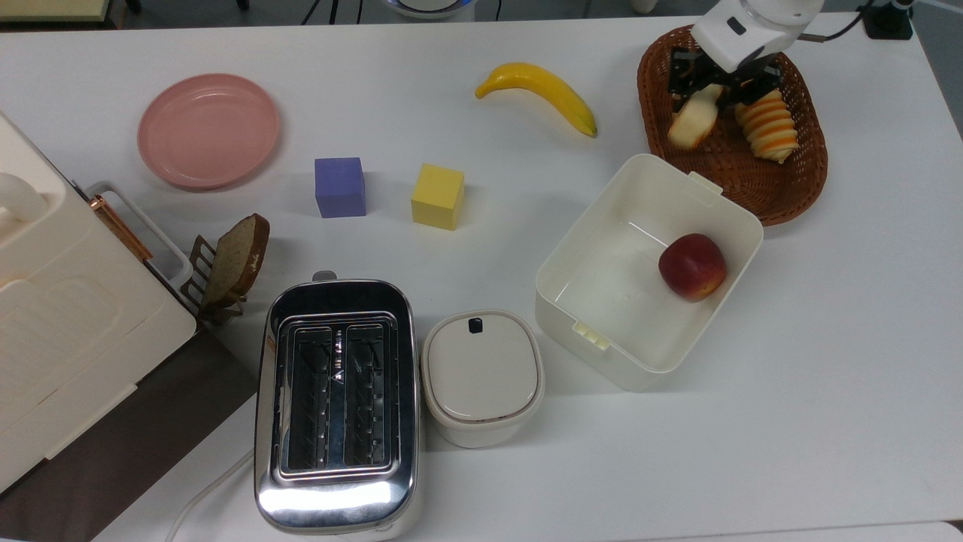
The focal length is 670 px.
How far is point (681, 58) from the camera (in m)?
0.809
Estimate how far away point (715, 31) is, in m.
0.694
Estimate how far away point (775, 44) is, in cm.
70.3
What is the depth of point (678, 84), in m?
0.853
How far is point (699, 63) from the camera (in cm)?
80.4
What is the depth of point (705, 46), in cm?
70.5
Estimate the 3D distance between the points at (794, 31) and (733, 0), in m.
0.071
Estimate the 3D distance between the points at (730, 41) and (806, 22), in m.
0.078
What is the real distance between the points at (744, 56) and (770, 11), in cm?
4.7
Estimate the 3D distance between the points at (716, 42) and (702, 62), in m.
0.110
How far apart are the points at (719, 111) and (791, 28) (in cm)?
20.6
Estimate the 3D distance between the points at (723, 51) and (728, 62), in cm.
1.2
